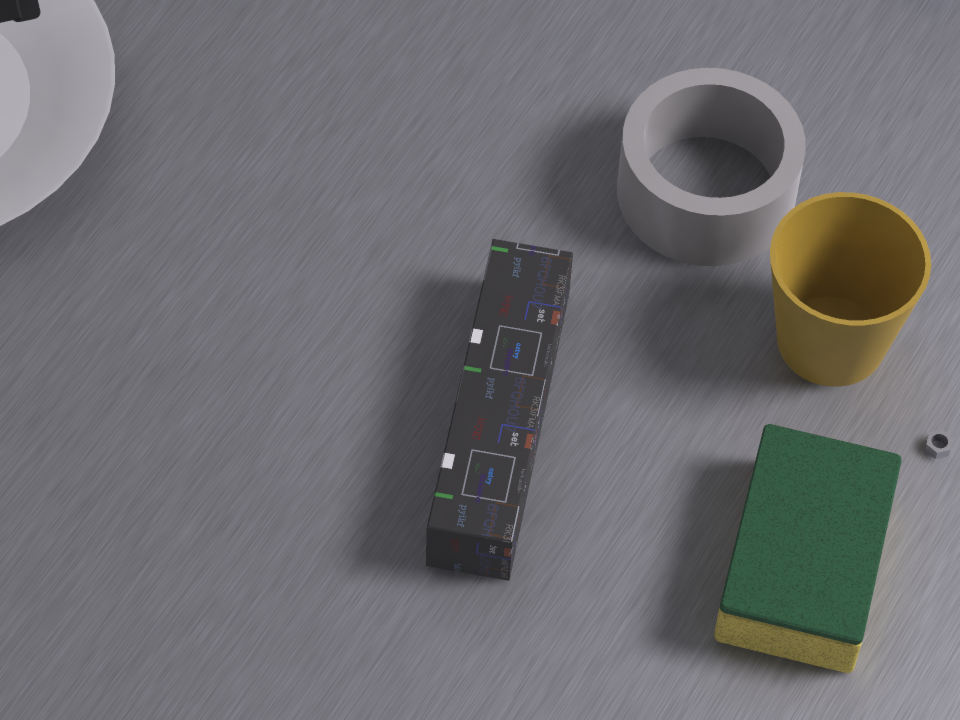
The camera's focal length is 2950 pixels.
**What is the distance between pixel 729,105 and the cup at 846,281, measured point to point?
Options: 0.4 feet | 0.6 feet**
0.4 feet

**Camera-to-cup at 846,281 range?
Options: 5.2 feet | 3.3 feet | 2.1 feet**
5.2 feet

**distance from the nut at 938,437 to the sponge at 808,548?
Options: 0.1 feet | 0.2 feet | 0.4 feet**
0.4 feet

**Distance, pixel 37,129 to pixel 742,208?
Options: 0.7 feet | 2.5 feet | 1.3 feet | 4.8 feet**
1.3 feet

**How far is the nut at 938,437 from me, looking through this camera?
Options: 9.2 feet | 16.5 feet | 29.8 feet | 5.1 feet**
5.1 feet

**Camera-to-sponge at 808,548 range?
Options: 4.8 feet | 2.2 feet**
4.8 feet

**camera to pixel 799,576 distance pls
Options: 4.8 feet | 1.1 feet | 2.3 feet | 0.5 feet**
4.8 feet

